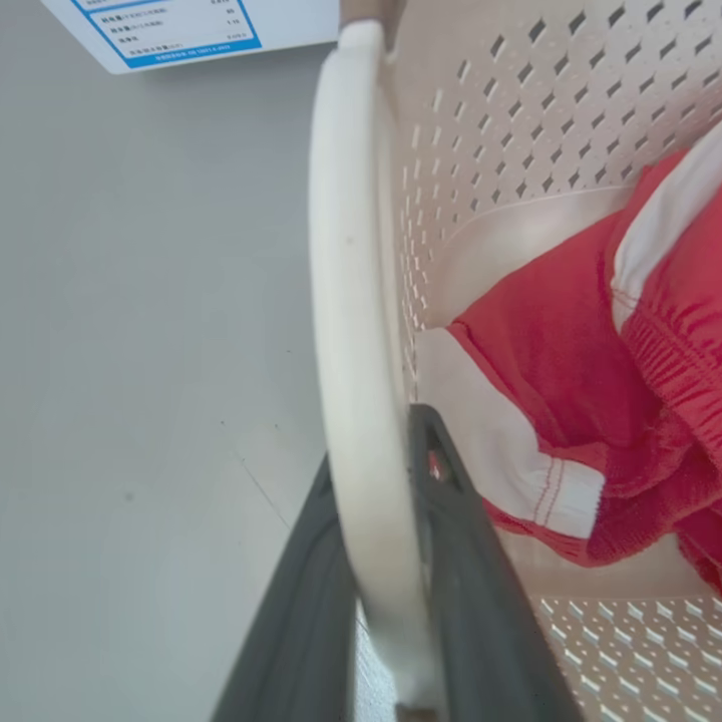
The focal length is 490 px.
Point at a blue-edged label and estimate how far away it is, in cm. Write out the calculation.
Pixel: (158, 31)
Endpoints: (100, 34), (256, 34)
Size in the image = 256 - 100 = 156 px
Real size ≈ 6.9 cm
Distance from the camera = focal length * real size / size in the image = 490 * 6.9 / 156 = 21.7 cm
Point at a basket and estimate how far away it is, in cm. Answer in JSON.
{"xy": [502, 106], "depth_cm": 17.1}
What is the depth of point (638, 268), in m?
0.176
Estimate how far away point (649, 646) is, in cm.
18.5
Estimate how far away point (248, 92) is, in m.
0.257
